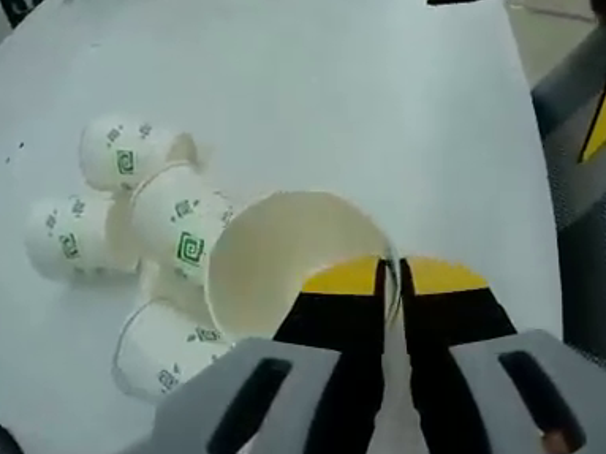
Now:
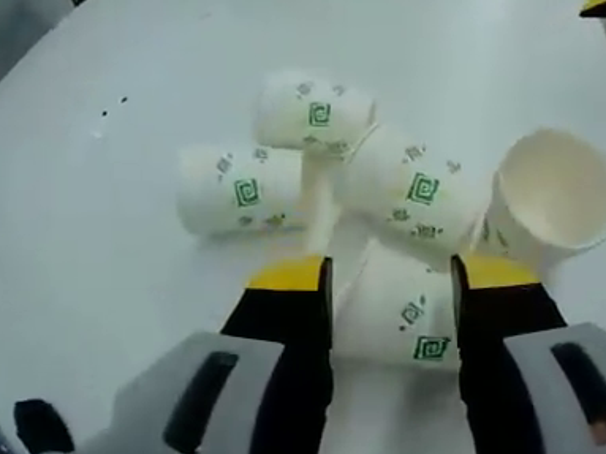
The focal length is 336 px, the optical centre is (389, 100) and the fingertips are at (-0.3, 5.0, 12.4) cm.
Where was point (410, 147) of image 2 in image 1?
[180, 203]
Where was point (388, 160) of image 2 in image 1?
[160, 216]
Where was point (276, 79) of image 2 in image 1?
[97, 126]
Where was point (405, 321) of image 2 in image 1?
[162, 385]
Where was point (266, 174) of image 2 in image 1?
[81, 228]
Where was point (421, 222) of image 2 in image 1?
[197, 281]
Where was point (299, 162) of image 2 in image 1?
[105, 215]
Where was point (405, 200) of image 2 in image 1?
[177, 259]
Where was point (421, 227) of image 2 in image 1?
[199, 287]
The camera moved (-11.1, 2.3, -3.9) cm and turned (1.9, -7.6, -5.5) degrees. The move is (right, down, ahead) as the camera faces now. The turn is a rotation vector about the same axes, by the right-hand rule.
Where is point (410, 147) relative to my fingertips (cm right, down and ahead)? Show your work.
In image 1: (180, 203)
Lens distortion: too large to triangulate
Depth ≈ 20.6 cm
Right of the camera = (x - centre x) · depth / focal length = (410 - 389) · 20.6 / 336 = 1.3 cm
Down from the camera = (y - centre y) · depth / focal length = (147 - 100) · 20.6 / 336 = 2.9 cm
Offset = (right, down, depth) - fingertips = (1.3, 2.9, 20.6) - (-0.3, 5.0, 12.4) = (1.6, -2.1, 8.2) cm
Between the fingers? no
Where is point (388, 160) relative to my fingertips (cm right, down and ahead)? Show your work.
In image 1: (160, 216)
Lens distortion: too large to triangulate
Depth ≈ 19.8 cm
Right of the camera = (x - centre x) · depth / focal length = (388 - 389) · 19.8 / 336 = -0.1 cm
Down from the camera = (y - centre y) · depth / focal length = (160 - 100) · 19.8 / 336 = 3.5 cm
Offset = (right, down, depth) - fingertips = (-0.1, 3.5, 19.8) - (-0.3, 5.0, 12.4) = (0.2, -1.5, 7.4) cm
Between the fingers? no
